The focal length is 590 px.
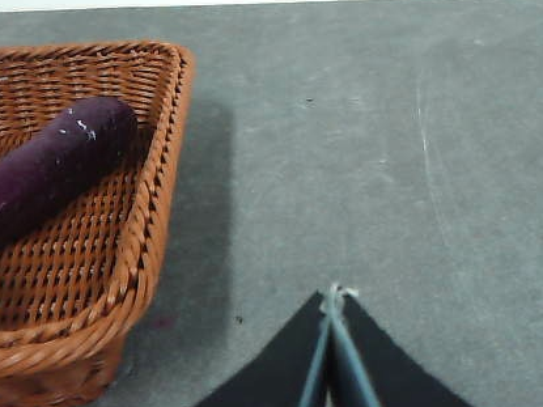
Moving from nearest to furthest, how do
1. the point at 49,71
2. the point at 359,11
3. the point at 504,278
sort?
the point at 504,278 < the point at 49,71 < the point at 359,11

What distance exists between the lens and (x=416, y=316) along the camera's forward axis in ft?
0.942

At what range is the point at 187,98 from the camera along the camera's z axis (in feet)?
1.205

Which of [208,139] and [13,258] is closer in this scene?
[13,258]

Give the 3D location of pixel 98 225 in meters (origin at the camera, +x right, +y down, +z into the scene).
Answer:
(-0.095, 0.012, 0.341)

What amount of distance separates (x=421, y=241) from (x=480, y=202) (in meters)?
0.058

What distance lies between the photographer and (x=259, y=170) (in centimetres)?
40.7

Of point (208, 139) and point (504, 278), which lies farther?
point (208, 139)

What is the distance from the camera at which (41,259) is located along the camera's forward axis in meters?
0.319

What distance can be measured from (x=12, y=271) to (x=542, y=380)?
0.850ft

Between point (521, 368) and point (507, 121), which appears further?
point (507, 121)

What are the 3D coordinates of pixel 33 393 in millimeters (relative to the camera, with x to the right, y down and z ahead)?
(-91, 73, 243)

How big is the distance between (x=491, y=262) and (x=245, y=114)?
0.240m

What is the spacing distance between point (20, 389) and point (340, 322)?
17.3 centimetres

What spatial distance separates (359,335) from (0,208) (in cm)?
25.6

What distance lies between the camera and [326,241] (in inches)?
13.39

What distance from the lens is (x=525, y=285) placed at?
0.299 m

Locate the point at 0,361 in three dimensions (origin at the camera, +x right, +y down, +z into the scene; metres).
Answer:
(-0.085, 0.050, 0.200)

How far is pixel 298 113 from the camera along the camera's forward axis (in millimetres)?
476

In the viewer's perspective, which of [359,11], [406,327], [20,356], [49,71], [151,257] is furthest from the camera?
[359,11]

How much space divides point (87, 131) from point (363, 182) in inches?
6.76

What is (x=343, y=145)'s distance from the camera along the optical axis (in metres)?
0.430

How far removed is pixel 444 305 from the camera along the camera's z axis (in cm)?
29.2
